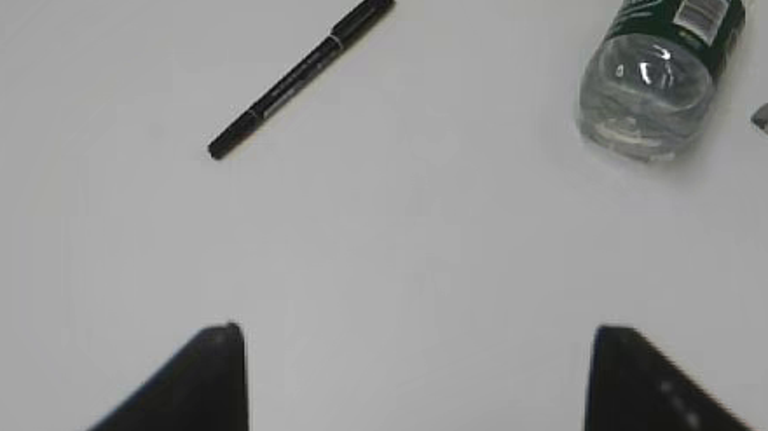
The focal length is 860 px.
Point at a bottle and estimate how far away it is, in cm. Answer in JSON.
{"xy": [650, 82], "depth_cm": 39.0}
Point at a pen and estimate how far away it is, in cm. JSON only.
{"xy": [355, 23], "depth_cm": 46.2}
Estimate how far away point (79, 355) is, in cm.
36.4
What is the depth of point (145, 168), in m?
0.418
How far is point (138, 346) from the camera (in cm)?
36.6
